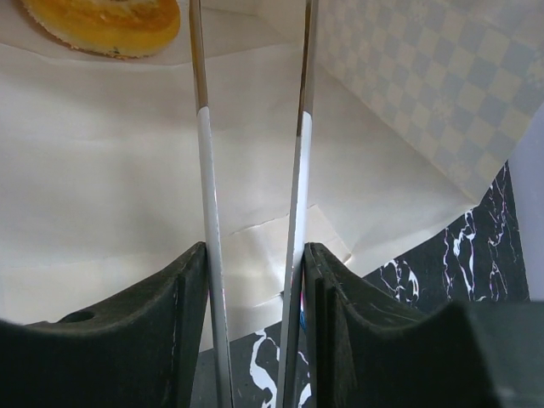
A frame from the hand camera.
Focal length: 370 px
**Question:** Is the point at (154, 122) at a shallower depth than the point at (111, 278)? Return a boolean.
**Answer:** false

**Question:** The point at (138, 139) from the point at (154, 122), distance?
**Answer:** roughly 0.019 m

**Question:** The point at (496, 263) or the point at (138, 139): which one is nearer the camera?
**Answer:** the point at (138, 139)

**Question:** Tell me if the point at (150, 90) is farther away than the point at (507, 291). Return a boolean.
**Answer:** false

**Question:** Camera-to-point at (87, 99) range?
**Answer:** roughly 0.253 m

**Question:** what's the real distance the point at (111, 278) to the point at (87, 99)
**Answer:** roughly 0.123 m

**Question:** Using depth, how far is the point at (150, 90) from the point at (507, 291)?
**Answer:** roughly 0.452 m

